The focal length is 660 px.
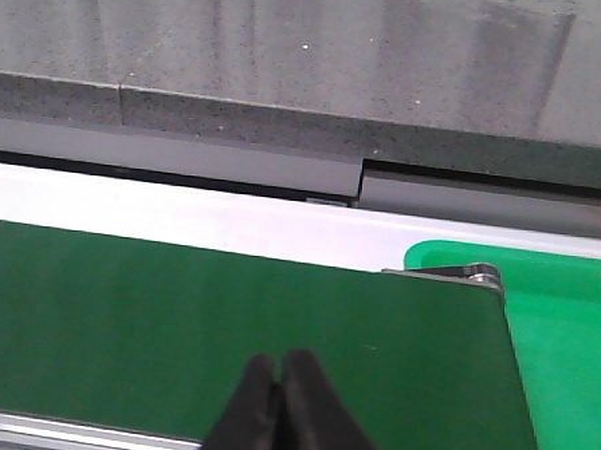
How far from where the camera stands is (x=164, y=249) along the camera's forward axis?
16.88 inches

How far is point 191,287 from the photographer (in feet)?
1.31

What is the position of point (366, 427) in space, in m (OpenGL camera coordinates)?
(0.033, -0.100, -0.328)

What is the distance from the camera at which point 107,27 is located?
691 mm

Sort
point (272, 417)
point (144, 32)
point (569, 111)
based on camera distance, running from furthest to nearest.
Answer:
point (144, 32)
point (569, 111)
point (272, 417)

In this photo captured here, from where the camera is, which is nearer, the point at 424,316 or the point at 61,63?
the point at 424,316

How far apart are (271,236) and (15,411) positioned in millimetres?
293

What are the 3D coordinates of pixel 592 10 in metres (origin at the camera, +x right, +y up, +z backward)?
(0.410, 0.303, -0.951)

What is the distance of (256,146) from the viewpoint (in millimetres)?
597

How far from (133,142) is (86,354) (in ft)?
0.97

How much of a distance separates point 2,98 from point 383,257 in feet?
1.19

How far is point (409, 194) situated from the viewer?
617mm

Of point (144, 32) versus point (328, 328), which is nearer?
point (328, 328)

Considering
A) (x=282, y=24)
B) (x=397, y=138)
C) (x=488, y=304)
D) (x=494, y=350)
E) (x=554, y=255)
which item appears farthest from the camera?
(x=282, y=24)

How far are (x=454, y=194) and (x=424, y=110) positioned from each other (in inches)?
3.24

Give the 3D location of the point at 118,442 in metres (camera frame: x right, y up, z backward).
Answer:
(-0.086, -0.103, -0.311)

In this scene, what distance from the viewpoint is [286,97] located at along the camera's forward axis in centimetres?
59.2

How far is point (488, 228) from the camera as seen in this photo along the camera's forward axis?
618 mm

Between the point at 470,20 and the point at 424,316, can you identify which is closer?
the point at 424,316

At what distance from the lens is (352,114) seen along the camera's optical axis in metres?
0.57

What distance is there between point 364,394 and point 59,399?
0.15 metres

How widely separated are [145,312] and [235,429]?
11.99 inches

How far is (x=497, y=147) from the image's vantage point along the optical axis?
57.5cm
